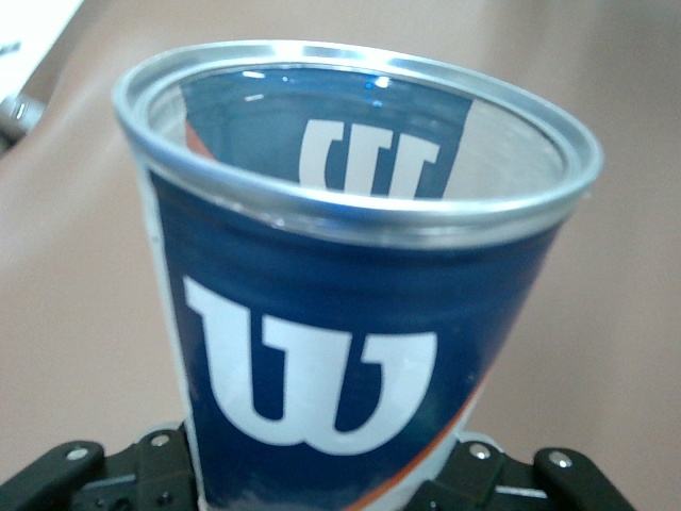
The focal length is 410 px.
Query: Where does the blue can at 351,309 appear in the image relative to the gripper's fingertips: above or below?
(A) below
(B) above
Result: (B) above
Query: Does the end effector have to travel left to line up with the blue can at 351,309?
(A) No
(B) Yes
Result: (A) No
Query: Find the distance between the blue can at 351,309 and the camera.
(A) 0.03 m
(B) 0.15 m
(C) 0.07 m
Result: (C) 0.07 m
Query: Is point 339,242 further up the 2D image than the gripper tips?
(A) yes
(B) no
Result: (A) yes
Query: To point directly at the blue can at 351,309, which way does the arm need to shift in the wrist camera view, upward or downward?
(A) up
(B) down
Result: (A) up
